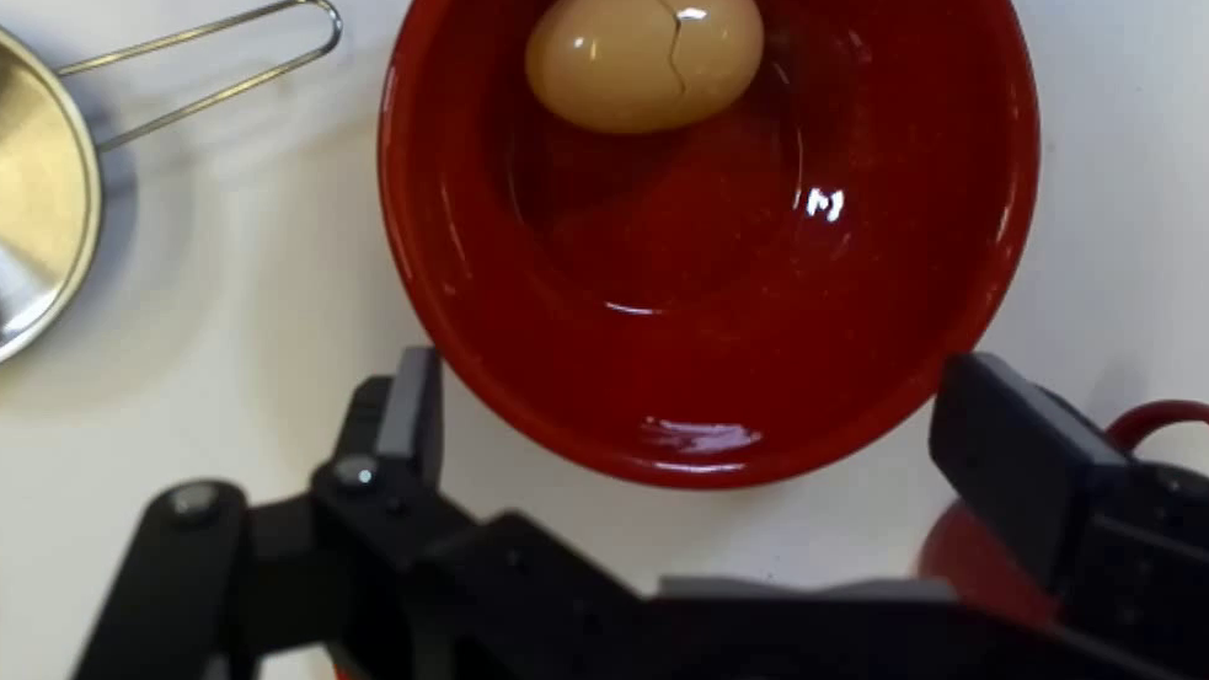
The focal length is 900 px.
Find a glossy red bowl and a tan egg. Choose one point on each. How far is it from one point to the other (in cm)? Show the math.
Glossy red bowl: pixel (712, 365), depth ≈ 24.6 cm
Tan egg: pixel (645, 46), depth ≈ 20.8 cm
Offset in the image plane ≈ 8.1 cm
Depth offset = 24.6 − 20.8 = 3.8 cm
Total distance = √(offset in the image plane² + depth offset²) = √(8.1² + 3.8²) = 8.9 cm
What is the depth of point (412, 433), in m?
0.126
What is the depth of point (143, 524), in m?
0.105
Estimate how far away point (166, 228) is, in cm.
26.0
